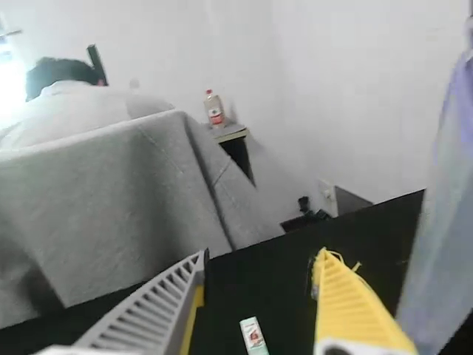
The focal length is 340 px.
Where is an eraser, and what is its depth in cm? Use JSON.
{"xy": [253, 336], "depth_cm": 34.3}
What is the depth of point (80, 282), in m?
0.518
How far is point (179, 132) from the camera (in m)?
0.549
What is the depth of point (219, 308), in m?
0.397
